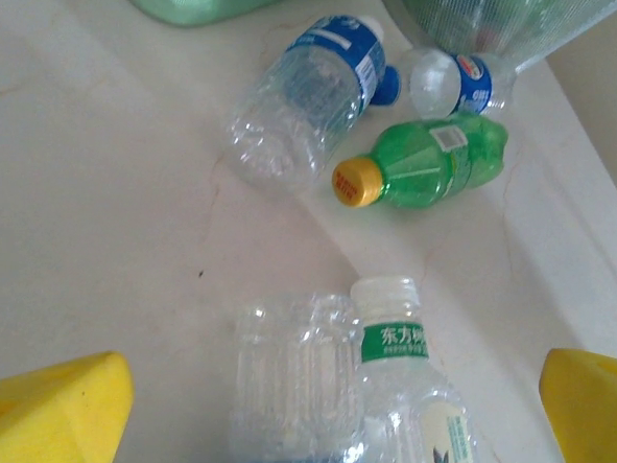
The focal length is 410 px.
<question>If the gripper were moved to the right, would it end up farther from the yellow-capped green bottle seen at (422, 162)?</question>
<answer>no</answer>
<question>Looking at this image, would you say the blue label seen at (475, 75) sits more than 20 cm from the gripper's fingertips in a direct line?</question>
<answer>yes</answer>
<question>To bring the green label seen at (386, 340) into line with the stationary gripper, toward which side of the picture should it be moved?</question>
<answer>left</answer>
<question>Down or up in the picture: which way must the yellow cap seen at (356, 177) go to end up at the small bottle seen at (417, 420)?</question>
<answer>down</answer>
